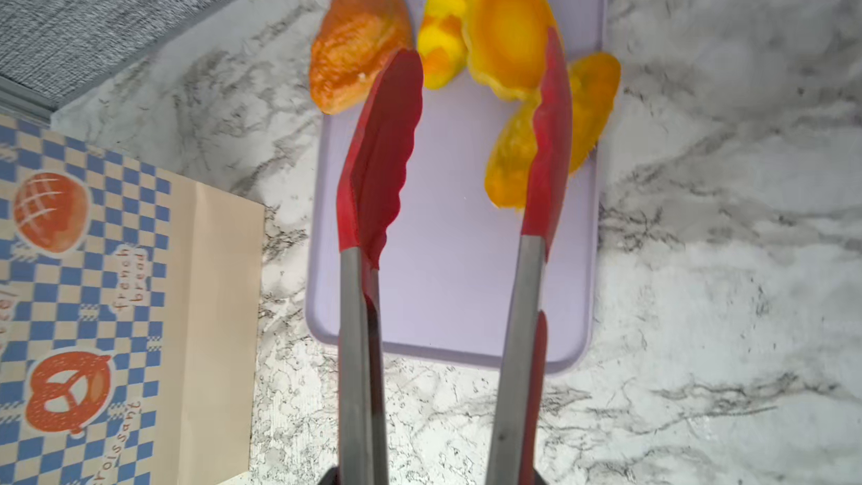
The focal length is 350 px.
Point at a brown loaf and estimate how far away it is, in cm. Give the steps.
Location: (49, 200)
Opposite edges: (32, 243), (71, 177)
Apparent size = √((71 − 32)² + (243 − 177)²) = 77 px
Physical size ≈ 5.0 cm
Distance from the camera = focal length × physical size ÷ apparent size = 350 × 5.0 ÷ 77 = 22.7 cm
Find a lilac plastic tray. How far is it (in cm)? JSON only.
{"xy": [449, 257], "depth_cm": 31.7}
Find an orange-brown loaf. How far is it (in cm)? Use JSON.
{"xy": [366, 31], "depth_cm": 31.9}
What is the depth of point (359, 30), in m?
0.318
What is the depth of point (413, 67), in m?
0.144
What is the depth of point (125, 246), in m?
0.282
